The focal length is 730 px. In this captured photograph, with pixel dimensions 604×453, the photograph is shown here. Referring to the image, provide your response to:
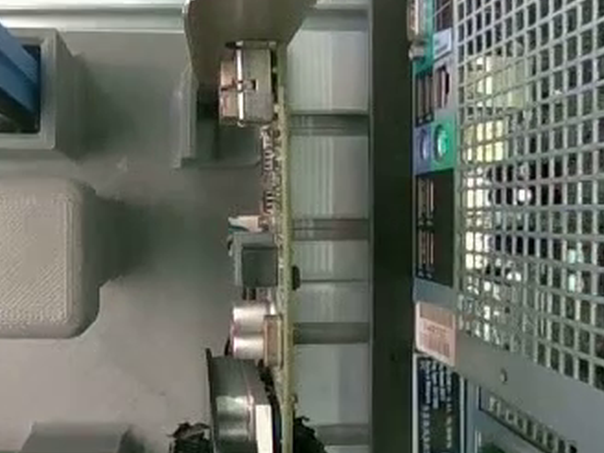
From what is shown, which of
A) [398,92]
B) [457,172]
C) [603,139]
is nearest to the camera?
[603,139]

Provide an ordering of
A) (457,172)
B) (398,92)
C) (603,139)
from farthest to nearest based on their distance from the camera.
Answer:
(398,92) → (457,172) → (603,139)

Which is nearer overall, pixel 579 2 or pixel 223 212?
pixel 579 2

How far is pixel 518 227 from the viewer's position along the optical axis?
19.0 centimetres

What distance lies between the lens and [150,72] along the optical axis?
0.870 feet

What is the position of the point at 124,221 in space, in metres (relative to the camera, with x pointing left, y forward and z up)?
(0.066, 0.263, 0.002)

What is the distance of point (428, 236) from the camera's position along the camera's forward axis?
0.253 m

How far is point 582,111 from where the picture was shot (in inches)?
6.25

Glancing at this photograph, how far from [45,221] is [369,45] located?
0.564 feet

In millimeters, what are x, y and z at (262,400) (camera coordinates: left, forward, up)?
(8, 142, -34)

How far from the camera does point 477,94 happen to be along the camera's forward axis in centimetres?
21.3

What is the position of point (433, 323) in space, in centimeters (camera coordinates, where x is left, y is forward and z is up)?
(-4.3, 24.9, -3.2)

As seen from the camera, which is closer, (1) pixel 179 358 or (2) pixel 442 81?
(2) pixel 442 81

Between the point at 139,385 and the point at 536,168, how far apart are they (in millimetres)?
161

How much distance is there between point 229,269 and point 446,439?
0.100 m

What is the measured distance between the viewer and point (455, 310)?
0.230 meters

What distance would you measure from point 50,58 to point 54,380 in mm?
118

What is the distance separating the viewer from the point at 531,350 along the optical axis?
18.5cm

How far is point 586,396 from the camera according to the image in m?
0.157

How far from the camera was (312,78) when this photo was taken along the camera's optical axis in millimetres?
278

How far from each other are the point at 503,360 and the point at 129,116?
6.06 inches

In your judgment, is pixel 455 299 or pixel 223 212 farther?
pixel 223 212

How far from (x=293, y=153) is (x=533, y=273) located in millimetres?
122
